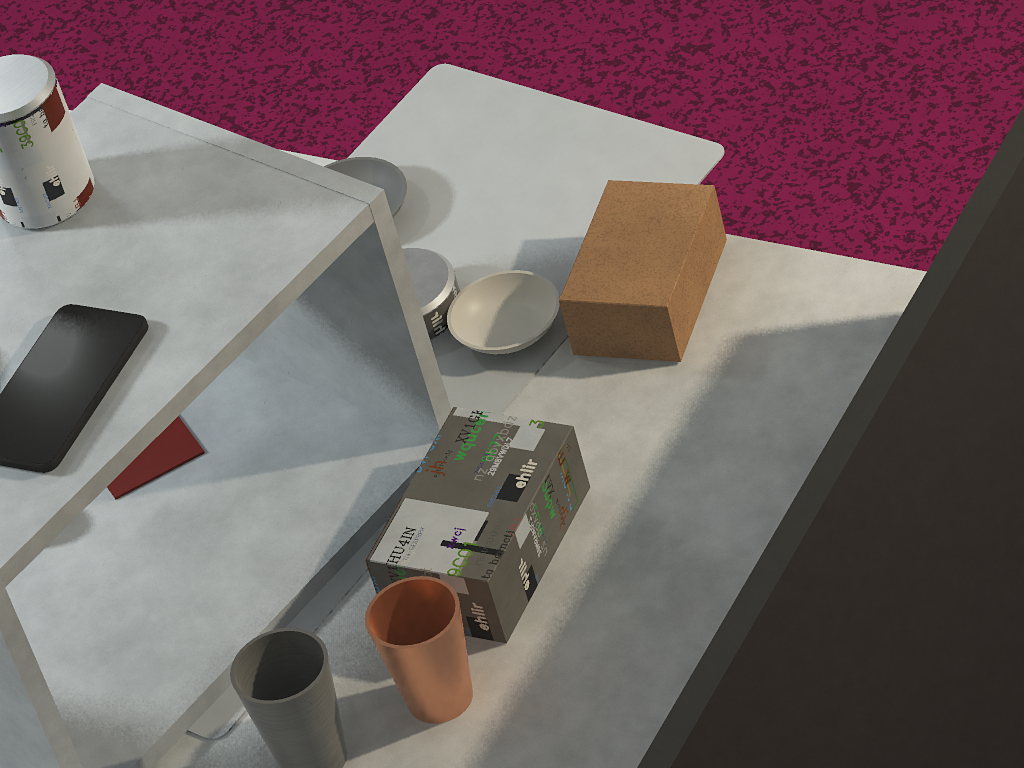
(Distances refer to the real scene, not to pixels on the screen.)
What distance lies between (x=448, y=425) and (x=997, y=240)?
44.2cm

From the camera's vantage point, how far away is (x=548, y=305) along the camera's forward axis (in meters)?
3.10

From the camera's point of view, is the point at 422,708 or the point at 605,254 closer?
the point at 422,708

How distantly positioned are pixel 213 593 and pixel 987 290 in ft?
2.02

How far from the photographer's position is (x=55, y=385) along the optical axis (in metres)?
2.76

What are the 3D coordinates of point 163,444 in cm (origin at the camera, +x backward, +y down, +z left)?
(-306.8, 4.6, 26.7)

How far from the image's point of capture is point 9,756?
2.82m

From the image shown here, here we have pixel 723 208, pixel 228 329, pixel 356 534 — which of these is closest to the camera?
pixel 228 329

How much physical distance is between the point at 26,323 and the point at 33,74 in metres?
0.18

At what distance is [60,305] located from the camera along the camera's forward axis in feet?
9.31

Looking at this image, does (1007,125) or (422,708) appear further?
(1007,125)

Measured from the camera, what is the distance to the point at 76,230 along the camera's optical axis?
2893mm

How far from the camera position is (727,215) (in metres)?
4.08

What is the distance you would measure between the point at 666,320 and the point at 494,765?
0.41 metres

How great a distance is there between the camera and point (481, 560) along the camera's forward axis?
9.333ft

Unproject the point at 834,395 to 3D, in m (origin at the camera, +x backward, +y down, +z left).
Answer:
(-2.986, 0.009, -0.241)

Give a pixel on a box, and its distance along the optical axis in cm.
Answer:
(643,270), 303.7 cm

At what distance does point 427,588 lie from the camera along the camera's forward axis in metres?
2.81
